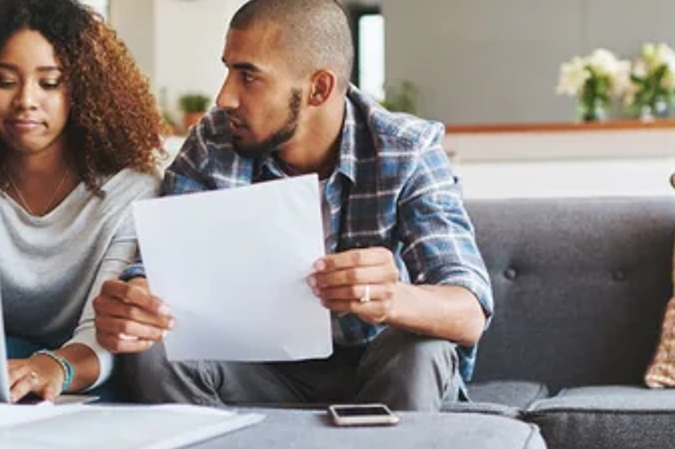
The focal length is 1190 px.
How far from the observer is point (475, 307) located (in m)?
1.74

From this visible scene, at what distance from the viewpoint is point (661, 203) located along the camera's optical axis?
2278mm

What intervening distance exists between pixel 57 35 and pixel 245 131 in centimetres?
40

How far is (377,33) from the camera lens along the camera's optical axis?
6686 mm

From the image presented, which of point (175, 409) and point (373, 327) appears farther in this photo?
point (373, 327)

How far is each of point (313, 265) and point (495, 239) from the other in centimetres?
88

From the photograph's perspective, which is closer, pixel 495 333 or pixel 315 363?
pixel 315 363

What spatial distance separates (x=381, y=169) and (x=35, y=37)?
0.64 meters

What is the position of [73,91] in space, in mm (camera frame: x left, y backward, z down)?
(458, -2050, -231)

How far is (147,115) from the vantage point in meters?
2.13

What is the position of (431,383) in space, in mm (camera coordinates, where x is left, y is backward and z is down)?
(-132, -1664, 223)

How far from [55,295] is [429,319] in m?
0.66

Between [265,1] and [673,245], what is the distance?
904 millimetres

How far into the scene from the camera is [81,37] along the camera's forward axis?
205 centimetres

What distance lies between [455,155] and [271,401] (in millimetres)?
4254

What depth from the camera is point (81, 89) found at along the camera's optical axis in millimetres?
2043

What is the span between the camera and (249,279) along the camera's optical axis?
1.49 m

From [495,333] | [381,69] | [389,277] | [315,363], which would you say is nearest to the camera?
[389,277]

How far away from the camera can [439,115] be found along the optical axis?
6.59 meters

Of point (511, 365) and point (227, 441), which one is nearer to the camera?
point (227, 441)

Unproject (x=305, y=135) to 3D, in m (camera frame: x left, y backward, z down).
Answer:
(0.05, -1.95, -0.15)

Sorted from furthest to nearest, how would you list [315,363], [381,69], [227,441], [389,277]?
[381,69]
[315,363]
[389,277]
[227,441]

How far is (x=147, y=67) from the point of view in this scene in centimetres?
728
